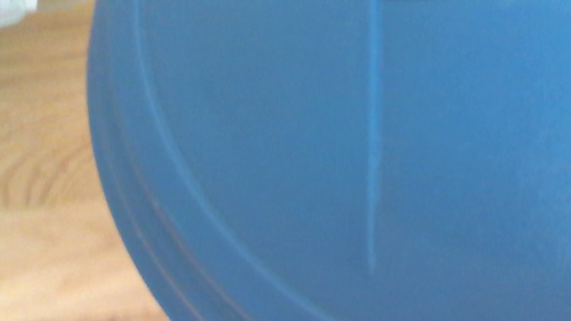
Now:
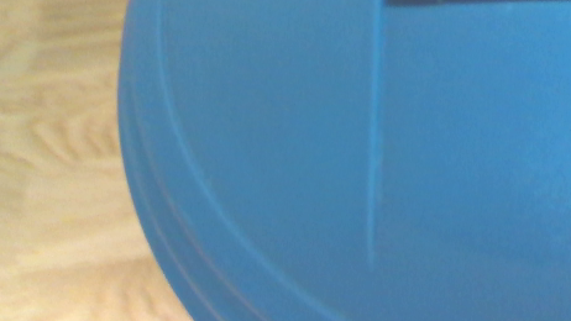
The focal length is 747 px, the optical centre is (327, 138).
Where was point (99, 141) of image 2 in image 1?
out of view
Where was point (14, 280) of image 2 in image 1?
out of view
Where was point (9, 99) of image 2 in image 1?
out of view
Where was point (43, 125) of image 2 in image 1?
out of view
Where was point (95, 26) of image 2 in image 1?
out of view
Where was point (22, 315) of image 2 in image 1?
out of view
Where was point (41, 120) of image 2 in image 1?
out of view
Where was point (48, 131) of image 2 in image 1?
out of view
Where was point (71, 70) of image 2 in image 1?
out of view
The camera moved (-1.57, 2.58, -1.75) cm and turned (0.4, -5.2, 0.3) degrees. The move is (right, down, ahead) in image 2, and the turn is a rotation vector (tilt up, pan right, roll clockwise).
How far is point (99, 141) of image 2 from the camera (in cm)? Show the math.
Match in image 1: out of view, so can't triangulate
Depth ≈ 35.2 cm
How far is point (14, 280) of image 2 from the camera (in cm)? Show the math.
Match in image 1: out of view, so can't triangulate
Depth ≈ 32.5 cm
